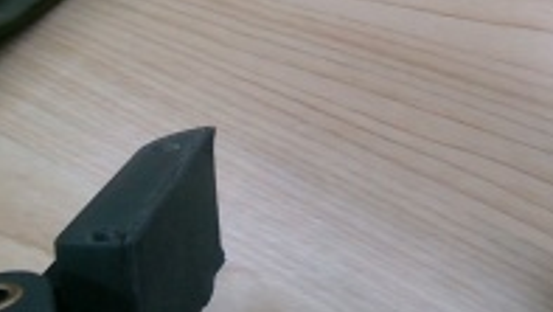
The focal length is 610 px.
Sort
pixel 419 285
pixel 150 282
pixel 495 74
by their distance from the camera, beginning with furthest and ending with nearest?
1. pixel 495 74
2. pixel 419 285
3. pixel 150 282

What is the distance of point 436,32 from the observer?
15.1 cm

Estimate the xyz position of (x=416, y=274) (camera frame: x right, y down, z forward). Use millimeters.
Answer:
(28, 23, 118)

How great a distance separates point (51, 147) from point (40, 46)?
0.113ft

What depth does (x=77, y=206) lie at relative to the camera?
140 millimetres

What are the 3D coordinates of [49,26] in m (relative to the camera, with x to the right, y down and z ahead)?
(-0.061, -0.035, 0.173)

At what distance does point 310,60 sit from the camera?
0.152 m

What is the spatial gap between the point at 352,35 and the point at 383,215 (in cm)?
5.2

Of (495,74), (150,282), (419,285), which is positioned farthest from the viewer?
(495,74)

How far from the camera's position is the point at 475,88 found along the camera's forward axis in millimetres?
139

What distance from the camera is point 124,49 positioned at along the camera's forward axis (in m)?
0.164

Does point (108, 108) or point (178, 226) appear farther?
point (108, 108)

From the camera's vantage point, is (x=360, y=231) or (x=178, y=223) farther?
(x=360, y=231)

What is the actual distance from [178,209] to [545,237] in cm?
7.5

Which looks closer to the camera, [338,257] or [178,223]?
[178,223]

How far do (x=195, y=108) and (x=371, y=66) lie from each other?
0.044 m

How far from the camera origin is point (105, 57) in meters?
0.164

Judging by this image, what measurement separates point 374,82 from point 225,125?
0.120 feet

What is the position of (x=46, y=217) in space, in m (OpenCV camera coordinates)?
(-0.049, 0.013, 0.139)

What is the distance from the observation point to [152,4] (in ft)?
0.566

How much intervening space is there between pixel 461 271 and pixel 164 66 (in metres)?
0.089

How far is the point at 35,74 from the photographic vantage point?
164mm

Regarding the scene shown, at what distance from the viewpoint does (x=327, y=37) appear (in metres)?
0.156
